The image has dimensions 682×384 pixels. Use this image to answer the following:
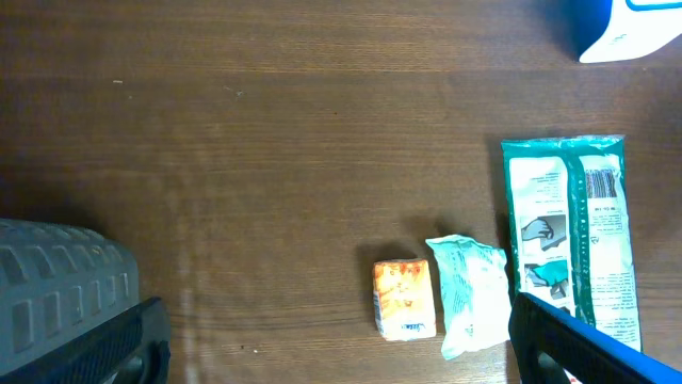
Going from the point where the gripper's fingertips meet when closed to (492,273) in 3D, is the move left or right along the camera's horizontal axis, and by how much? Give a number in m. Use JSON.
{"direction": "right", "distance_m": 0.142}

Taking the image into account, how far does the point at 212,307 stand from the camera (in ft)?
1.144

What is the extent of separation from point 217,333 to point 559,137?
0.422m

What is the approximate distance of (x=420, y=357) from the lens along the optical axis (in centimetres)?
35.7

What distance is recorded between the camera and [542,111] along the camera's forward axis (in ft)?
1.262

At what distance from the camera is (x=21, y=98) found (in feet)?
1.161

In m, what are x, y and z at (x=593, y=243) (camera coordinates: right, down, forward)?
(0.263, 0.054, 0.359)

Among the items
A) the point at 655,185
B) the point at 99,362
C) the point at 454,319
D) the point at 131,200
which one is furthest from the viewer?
the point at 655,185

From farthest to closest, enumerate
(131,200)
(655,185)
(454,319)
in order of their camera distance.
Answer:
(655,185) → (131,200) → (454,319)

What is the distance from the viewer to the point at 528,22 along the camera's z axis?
0.391 metres

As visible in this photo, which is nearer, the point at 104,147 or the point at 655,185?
the point at 104,147

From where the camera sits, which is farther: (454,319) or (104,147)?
(104,147)

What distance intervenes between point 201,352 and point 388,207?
0.239 m

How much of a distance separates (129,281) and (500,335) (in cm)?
35.5

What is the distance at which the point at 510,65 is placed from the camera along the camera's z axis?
1.268ft

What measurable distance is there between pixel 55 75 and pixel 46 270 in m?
0.256

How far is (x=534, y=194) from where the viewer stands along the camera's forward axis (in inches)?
14.02

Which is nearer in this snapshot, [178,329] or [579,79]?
[178,329]

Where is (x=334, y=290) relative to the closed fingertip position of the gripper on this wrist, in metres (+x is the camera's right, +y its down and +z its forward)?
(-0.007, 0.067, 0.262)

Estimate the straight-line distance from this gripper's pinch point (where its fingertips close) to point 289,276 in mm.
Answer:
271

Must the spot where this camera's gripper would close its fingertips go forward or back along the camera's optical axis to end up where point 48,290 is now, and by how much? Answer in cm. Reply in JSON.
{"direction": "forward", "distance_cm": 10.9}

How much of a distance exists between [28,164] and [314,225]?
29.9cm

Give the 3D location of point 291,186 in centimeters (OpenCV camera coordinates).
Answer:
(-5.3, -0.7, 36.3)

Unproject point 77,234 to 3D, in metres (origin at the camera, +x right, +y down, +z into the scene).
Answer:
(-0.212, 0.033, 0.274)

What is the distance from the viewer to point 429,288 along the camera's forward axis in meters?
0.337

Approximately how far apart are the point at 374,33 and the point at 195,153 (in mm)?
232

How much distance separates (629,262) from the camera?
361 mm
